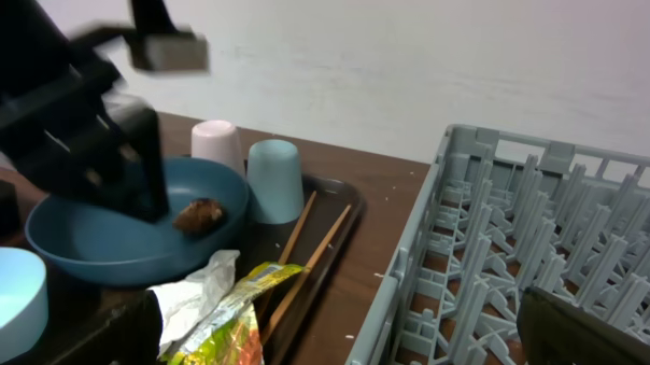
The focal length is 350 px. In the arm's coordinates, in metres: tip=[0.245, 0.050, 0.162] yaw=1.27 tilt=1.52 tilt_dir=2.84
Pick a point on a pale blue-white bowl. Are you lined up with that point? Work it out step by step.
Pale blue-white bowl: pixel (23, 267)
Going straight down, the gripper lands: below the picture
Gap right in the picture: about -0.246 m
Gap up in the picture: about 0.146 m
Picture right, in the arm's axes = (cos(yaw), sin(yaw)) = (cos(1.27), sin(1.27)) = (0.296, 0.955)
Picture up, in the arm's axes = (-sin(yaw), cos(yaw)) = (-0.955, 0.296)
Move = gap right * picture right + gap up * picture up = -0.246 * (0.296, 0.955) + 0.146 * (-0.955, 0.296) = (-0.212, -0.192) m
New position = tip + move = (0.245, 0.050) + (-0.212, -0.192) = (0.033, -0.142) m
Distance to move = sqrt((-0.212)^2 + (-0.192)^2) = 0.286 m
Lined up (within 0.02 m)? 0.286 >= 0.02, so no
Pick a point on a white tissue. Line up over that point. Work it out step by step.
White tissue: pixel (189, 296)
Going straight down, the gripper lands: below the picture
Gap right in the picture: about -0.111 m
Gap up in the picture: about 0.130 m
Picture right, in the arm's axes = (cos(yaw), sin(yaw)) = (cos(1.27), sin(1.27)) = (0.296, 0.955)
Picture up, in the arm's axes = (-sin(yaw), cos(yaw)) = (-0.955, 0.296)
Move = gap right * picture right + gap up * picture up = -0.111 * (0.296, 0.955) + 0.130 * (-0.955, 0.296) = (-0.157, -0.068) m
New position = tip + move = (0.245, 0.050) + (-0.157, -0.068) = (0.088, -0.018) m
Distance to move = sqrt((-0.157)^2 + (-0.068)^2) = 0.171 m
Lined up before the move (within 0.02 m)? 0.171 >= 0.02, so no
